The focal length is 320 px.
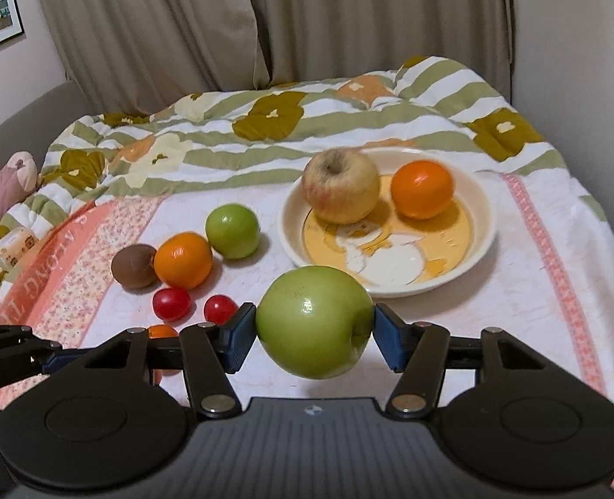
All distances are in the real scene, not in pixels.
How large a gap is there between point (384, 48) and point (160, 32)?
98.2 centimetres

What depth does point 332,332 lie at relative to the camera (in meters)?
0.12

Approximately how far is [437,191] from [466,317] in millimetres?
109

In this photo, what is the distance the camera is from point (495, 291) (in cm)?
23.0

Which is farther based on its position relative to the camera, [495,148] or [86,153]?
[86,153]

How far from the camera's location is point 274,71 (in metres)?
1.17

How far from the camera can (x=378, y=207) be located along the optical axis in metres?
0.32

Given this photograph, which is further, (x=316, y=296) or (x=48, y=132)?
(x=48, y=132)

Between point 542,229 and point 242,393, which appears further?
point 542,229

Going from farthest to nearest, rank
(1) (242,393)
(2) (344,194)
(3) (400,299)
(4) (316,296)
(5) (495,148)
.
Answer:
(5) (495,148) → (2) (344,194) → (3) (400,299) → (1) (242,393) → (4) (316,296)

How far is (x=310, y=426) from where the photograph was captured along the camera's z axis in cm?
5.3

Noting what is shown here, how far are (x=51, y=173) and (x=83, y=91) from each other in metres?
0.71

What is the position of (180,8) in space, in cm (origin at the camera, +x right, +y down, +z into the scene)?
(-55.0, -101.9, 102.4)

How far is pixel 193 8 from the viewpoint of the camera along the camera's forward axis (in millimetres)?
977

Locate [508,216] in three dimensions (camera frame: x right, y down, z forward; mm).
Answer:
(204, -31, 282)

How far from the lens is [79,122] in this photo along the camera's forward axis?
1117 mm

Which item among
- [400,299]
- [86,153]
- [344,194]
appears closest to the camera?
[400,299]

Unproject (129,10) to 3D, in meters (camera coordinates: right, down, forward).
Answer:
(-0.813, -1.065, 1.000)

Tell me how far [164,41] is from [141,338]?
59.44 inches

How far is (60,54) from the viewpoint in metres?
1.13

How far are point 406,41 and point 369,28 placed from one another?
162 mm

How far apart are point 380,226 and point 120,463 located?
0.29 metres

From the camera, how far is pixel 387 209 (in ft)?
1.03
